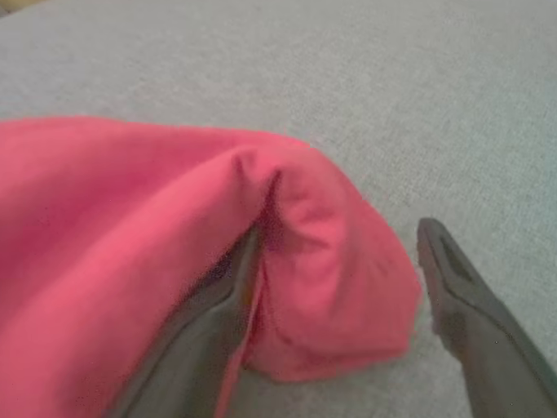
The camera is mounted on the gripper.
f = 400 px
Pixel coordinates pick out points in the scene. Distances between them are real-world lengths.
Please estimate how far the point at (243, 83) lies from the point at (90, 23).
14.9 centimetres
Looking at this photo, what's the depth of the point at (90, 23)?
31.2 centimetres
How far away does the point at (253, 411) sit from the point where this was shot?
12.7 centimetres
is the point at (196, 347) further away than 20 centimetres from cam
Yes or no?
no
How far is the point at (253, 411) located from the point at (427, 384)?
6.0 centimetres
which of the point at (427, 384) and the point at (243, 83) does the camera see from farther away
the point at (243, 83)
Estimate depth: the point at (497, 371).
6.2 centimetres
